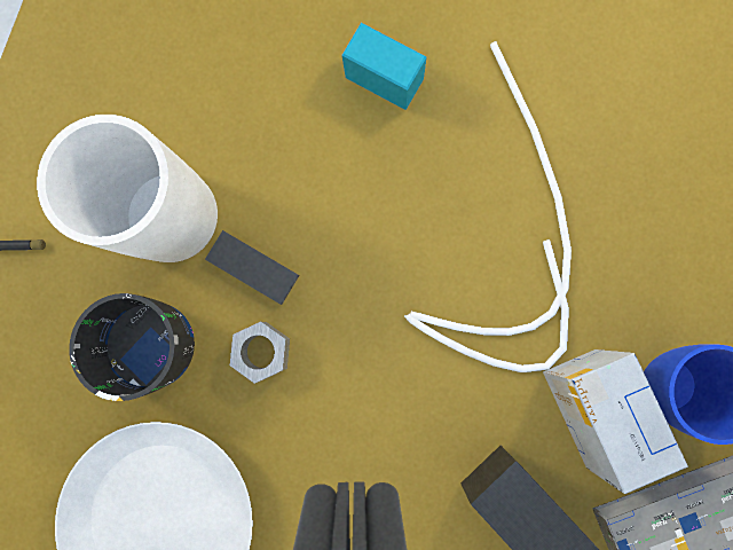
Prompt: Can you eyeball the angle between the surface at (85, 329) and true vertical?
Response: 2 deg

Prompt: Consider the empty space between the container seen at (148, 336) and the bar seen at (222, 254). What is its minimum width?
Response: 4.3 cm

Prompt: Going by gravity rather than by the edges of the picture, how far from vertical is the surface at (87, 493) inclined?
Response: 56 deg

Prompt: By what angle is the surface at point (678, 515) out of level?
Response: 0 deg

